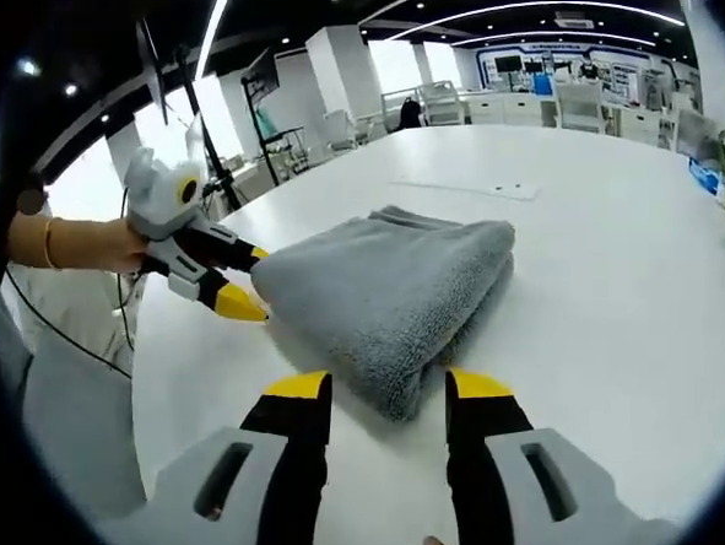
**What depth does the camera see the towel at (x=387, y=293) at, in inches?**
6.3 inches

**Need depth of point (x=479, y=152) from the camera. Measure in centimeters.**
50.7 centimeters

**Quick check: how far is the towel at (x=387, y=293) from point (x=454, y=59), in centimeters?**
780.5 centimeters

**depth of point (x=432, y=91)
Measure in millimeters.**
2318 millimeters

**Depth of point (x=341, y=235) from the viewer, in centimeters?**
26.2 centimeters

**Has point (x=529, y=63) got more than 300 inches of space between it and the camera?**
no

